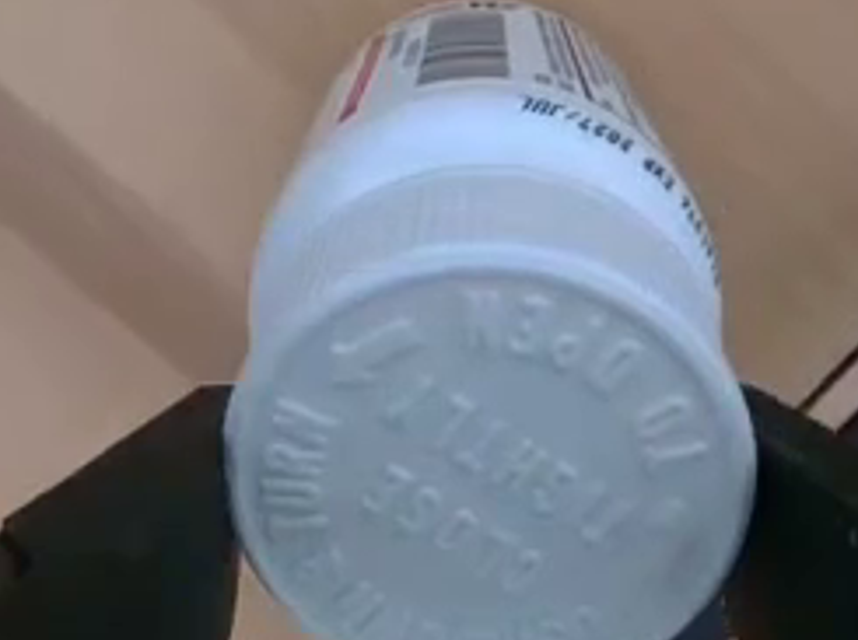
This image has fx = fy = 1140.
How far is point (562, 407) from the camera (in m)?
0.088
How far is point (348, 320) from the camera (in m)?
0.086
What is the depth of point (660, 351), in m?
0.086
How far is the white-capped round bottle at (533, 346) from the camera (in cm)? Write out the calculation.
Actual size: about 3.6 cm
Opposite edges: (253, 346), (719, 346)
Size in the image = 719 - 253 = 466 px
Distance from the camera = focal length * actual size / size in the image = 1140 * 3.6 / 466 = 8.8 cm
